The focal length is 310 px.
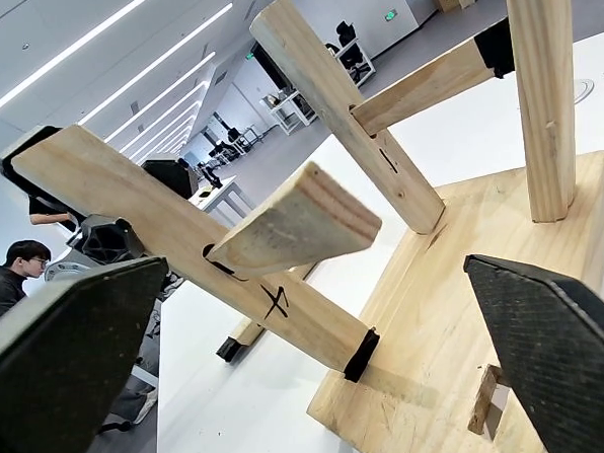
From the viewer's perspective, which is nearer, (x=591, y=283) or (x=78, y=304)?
(x=78, y=304)

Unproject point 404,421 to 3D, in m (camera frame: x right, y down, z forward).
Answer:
(0.055, 0.105, 0.158)

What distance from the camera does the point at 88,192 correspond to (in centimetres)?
17.4

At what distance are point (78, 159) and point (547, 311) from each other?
21.4 centimetres

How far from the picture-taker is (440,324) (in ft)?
0.608

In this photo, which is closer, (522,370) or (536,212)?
(522,370)

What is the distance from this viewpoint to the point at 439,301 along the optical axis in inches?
7.83

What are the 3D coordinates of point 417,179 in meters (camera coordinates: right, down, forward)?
(0.093, -0.037, 0.250)

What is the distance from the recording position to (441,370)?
0.164m

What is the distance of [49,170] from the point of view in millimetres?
169

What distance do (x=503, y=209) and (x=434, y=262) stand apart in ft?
0.198

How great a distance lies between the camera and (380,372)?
0.192 m

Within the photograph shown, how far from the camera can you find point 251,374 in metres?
0.332

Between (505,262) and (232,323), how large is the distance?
0.438 m

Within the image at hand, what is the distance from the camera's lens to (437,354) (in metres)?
0.173

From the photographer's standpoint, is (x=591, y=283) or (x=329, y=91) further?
(x=329, y=91)

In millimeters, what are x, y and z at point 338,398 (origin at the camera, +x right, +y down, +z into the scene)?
(25, 116, 200)

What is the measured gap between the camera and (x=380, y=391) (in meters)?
0.181

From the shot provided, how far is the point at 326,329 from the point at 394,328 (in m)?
0.048

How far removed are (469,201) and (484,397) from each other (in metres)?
0.159

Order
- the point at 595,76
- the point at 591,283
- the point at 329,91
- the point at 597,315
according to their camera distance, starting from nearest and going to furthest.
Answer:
the point at 597,315
the point at 591,283
the point at 329,91
the point at 595,76

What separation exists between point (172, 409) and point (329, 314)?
319mm

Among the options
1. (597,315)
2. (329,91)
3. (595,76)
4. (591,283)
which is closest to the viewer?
(597,315)
